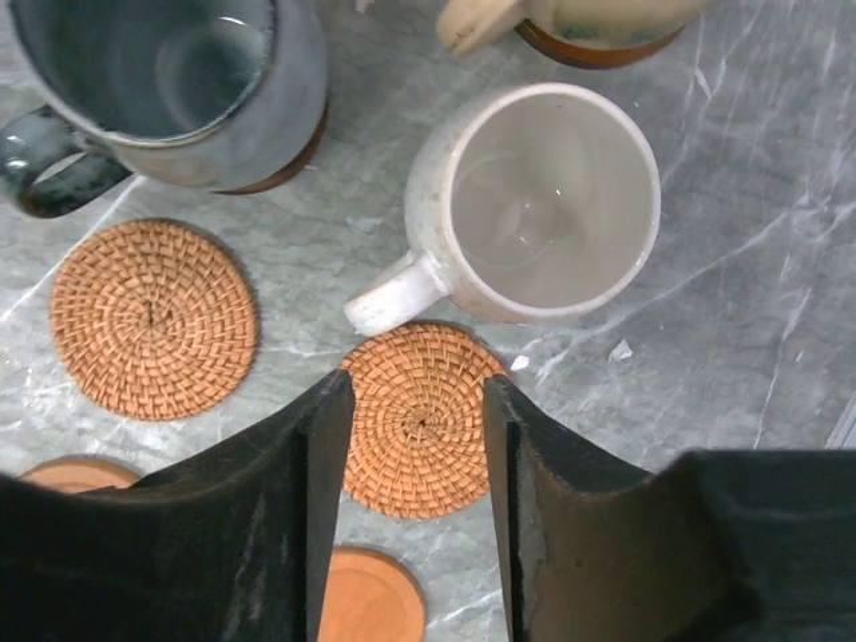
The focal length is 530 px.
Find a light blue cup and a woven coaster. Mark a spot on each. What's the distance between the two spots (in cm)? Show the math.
Light blue cup: pixel (201, 94), depth ≈ 23.6 cm
Woven coaster: pixel (153, 310), depth ≈ 25.5 cm
Difference in the image plane ≈ 10.3 cm
Depth difference = 25.5 - 23.6 = 1.9 cm
Total distance = sqrt(difference in the image plane^2 + depth difference^2) = sqrt(10.3^2 + 1.9^2) = 10.5 cm
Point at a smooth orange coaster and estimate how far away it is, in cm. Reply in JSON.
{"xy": [70, 474], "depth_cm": 26.1}
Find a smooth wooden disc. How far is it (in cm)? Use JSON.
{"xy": [372, 601], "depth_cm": 29.3}
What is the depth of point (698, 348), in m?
0.292
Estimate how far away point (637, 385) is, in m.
0.292
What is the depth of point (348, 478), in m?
0.279
